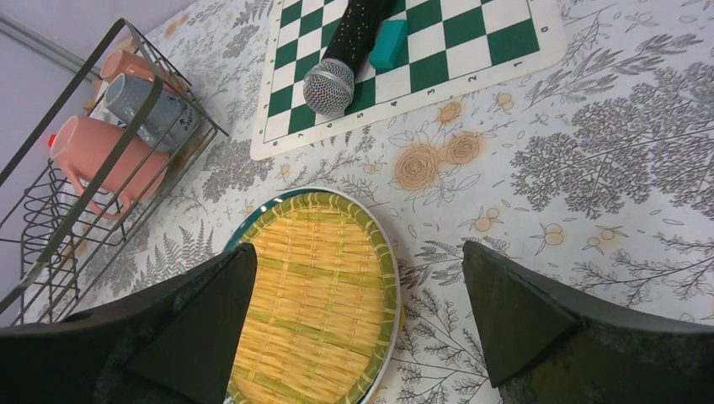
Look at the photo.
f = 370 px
Operator: Looking at the image, how far left or right of the fingertips is the pink ceramic mug at column 87, row 136?
Robot: 30.3 centimetres left
Operator: gap between jaw tips and the microphone at column 328, row 88?
Robot: 23.2 centimetres
Operator: For alignment with the chessboard at column 482, row 42, is a left correction of the hand required? (yes/no)
Robot: no
